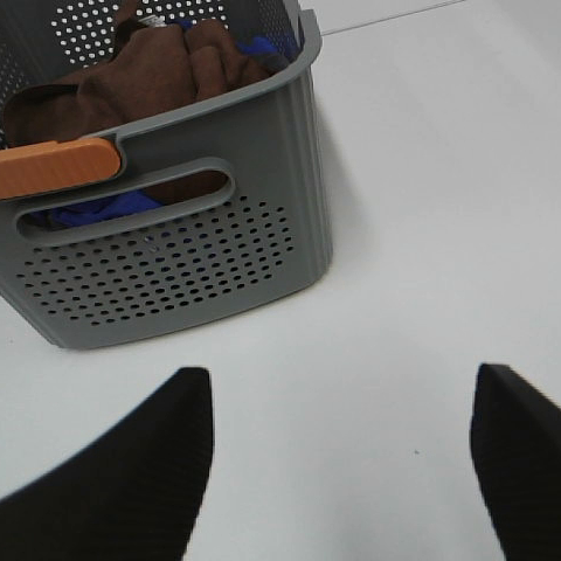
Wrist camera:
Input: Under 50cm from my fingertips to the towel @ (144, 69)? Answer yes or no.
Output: yes
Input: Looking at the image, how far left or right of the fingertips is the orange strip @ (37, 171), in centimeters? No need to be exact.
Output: 15cm to the left, approximately.
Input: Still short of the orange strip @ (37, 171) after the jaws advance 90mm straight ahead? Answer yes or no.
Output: yes
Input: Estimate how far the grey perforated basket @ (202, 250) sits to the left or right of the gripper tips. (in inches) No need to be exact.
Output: 3in to the left.
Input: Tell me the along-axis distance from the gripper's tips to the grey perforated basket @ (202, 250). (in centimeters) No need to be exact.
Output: Roughly 25cm.
